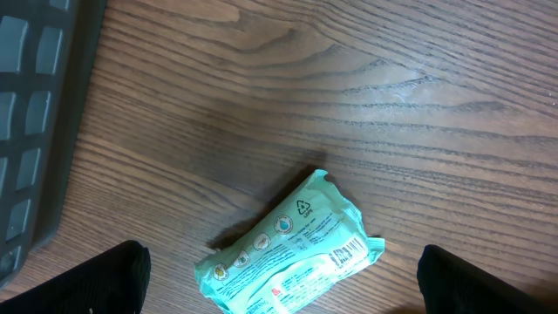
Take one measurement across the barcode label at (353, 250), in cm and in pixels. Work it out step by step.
Real span: about 2.4 cm
Endpoints: (334, 263), (364, 244)
Apparent span = sqrt((364 - 334)^2 + (263 - 244)^2) = 36 px
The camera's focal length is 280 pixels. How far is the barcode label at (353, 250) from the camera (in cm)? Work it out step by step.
Depth = focal length * real span / apparent span = 280 * 2.4 / 36 = 18.7 cm
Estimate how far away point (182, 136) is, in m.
0.213
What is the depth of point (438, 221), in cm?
20.6
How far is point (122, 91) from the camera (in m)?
0.210
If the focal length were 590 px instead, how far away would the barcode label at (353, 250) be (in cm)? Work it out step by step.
Depth = focal length * real span / apparent span = 590 * 2.4 / 36 = 39.3 cm
